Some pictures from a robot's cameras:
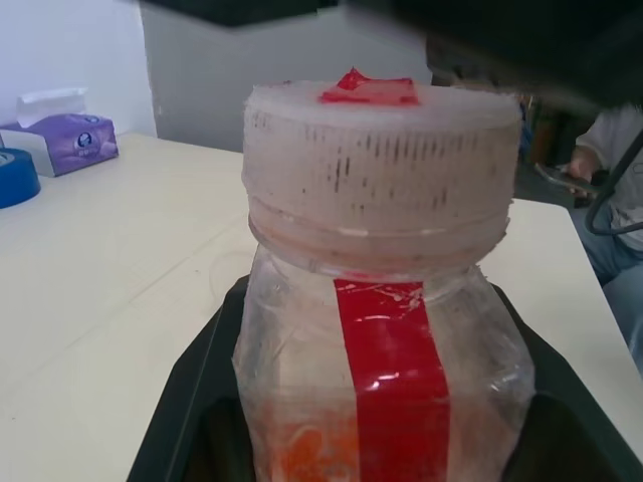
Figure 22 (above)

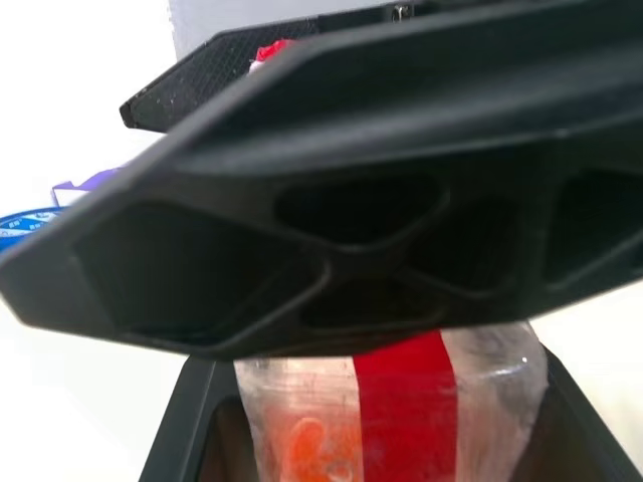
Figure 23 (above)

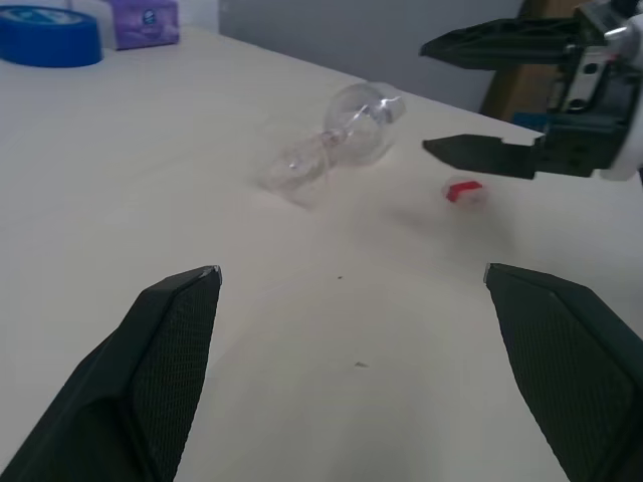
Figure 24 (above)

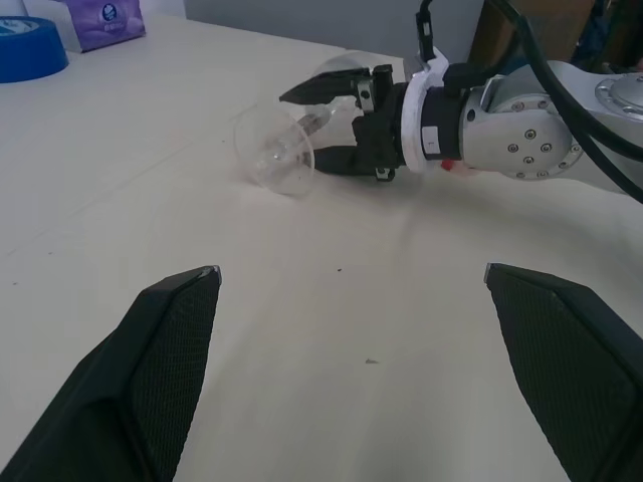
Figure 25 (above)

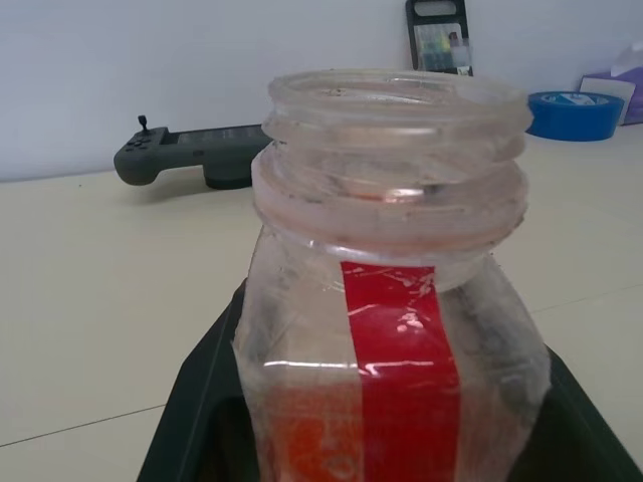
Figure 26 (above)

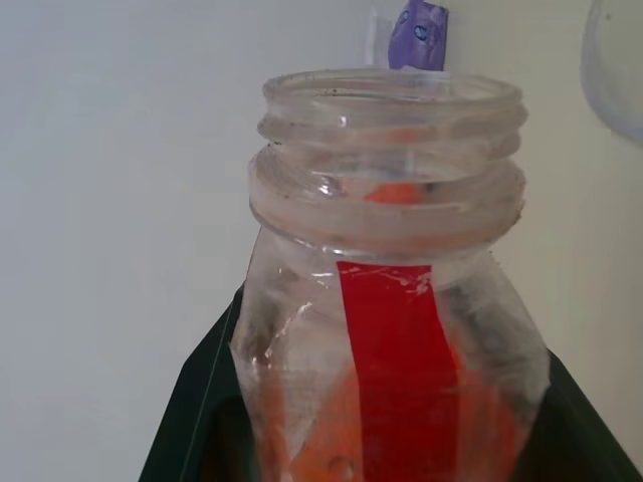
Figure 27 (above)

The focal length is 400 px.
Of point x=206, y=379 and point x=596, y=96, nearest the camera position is point x=206, y=379.
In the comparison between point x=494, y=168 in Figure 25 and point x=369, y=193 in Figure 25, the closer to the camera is point x=494, y=168 in Figure 25.
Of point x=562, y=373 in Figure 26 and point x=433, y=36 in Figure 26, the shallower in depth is point x=562, y=373 in Figure 26.
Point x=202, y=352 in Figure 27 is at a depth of 2.8 inches.
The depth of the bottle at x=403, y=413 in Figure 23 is 2.2 inches.
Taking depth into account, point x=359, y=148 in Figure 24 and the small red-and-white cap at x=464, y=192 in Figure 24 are 4.0 inches apart.
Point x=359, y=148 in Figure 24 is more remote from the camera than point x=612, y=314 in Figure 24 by 11.7 inches.
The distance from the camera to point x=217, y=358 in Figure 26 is 2.6 inches.
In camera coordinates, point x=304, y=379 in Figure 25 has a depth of 7.3 inches.
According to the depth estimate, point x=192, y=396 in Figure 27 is 2.5 inches from the camera.
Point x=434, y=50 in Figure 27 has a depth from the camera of 21.5 inches.
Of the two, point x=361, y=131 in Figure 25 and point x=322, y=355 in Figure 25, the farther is point x=361, y=131 in Figure 25.
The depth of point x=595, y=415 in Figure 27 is 2.6 inches.
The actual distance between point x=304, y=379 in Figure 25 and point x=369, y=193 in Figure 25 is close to 6.3 inches.
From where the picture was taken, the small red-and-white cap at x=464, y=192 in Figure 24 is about 13.5 inches away.
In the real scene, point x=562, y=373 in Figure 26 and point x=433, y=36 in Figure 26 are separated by 21.2 inches, point to point.
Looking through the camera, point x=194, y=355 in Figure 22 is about 2.7 inches away.
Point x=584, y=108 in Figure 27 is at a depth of 11.0 inches.
